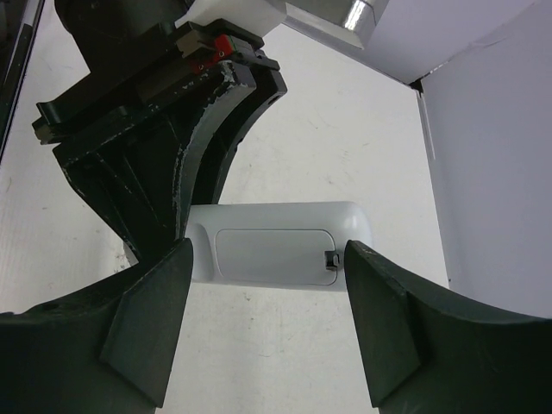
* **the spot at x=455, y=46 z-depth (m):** 0.73
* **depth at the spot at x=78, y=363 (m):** 0.06
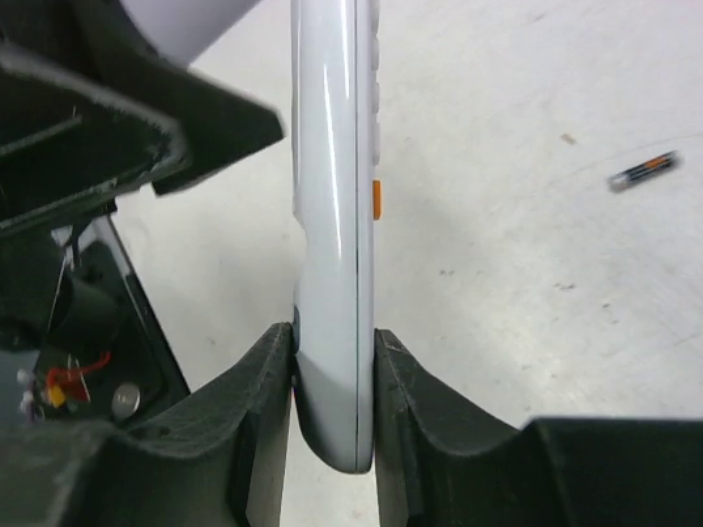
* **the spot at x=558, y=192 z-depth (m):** 0.36
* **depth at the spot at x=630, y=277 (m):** 0.32
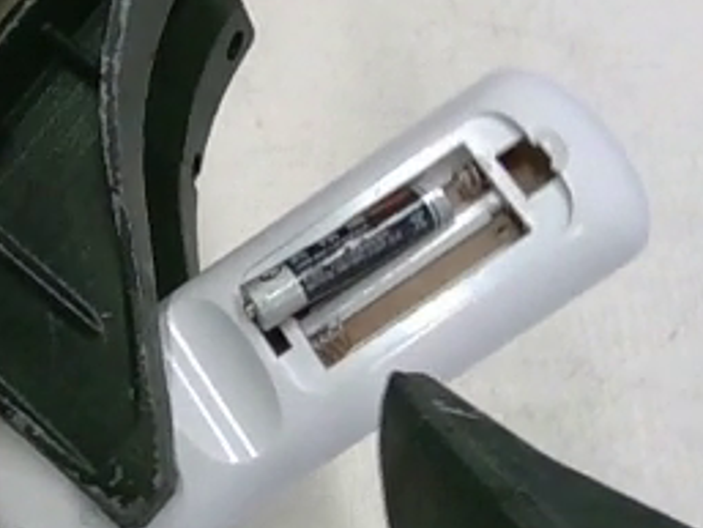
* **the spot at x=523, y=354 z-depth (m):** 0.43
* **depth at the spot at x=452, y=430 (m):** 0.12
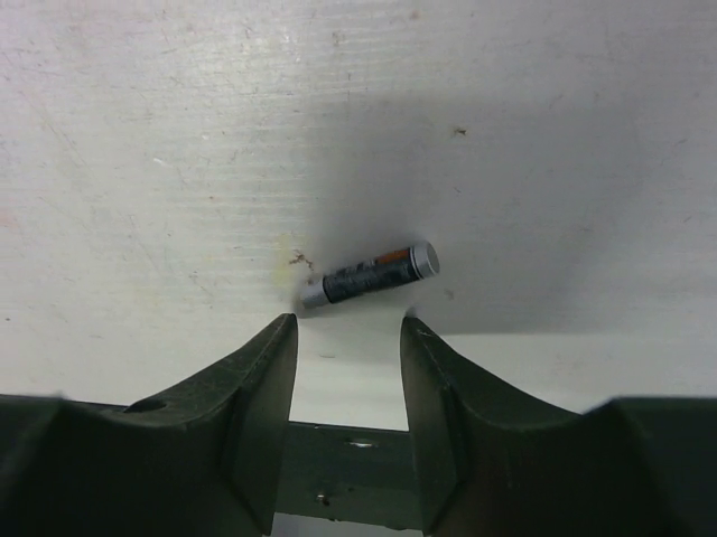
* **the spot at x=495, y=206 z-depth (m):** 0.11
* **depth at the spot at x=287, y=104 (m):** 0.10
